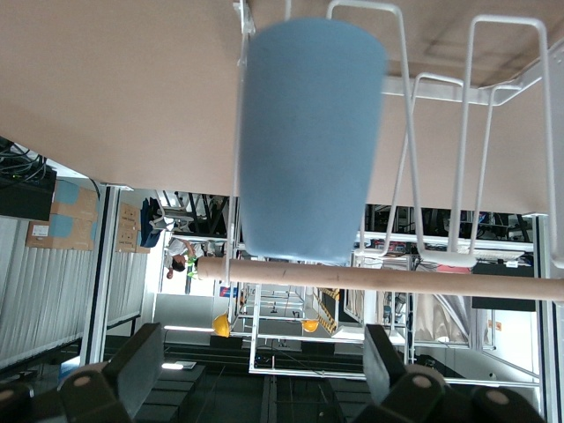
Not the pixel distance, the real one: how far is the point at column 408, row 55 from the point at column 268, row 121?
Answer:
0.179 meters or so.
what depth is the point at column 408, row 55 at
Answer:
It's 0.265 meters away.
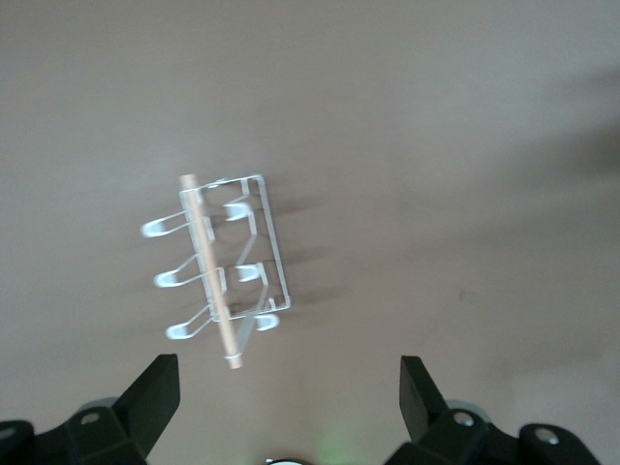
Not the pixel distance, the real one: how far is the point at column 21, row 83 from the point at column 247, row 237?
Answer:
0.427 meters or so.
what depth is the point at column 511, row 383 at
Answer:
It's 0.681 meters away.
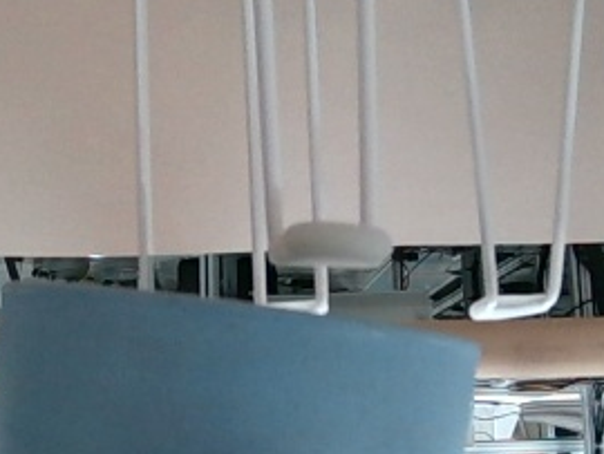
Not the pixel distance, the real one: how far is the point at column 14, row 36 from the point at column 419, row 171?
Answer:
0.326 meters or so.
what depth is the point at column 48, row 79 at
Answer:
It's 0.466 meters away.
